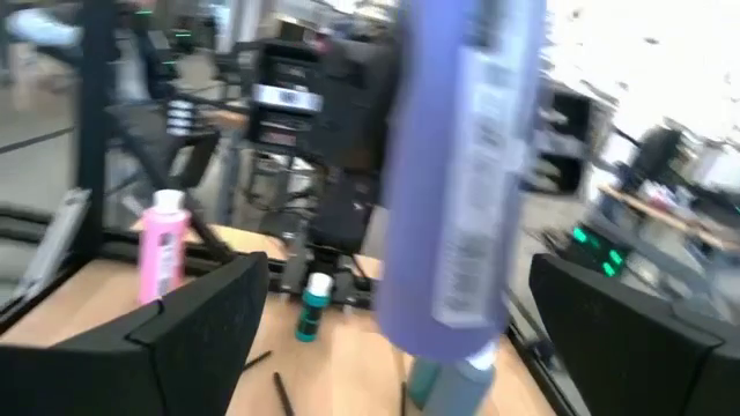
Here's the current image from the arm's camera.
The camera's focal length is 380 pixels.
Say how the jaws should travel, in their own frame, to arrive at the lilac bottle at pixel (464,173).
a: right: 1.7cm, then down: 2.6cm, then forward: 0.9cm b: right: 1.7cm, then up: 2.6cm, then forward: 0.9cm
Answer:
b
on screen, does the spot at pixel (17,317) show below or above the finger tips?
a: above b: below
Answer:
b
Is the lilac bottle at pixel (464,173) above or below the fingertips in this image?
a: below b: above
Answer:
b
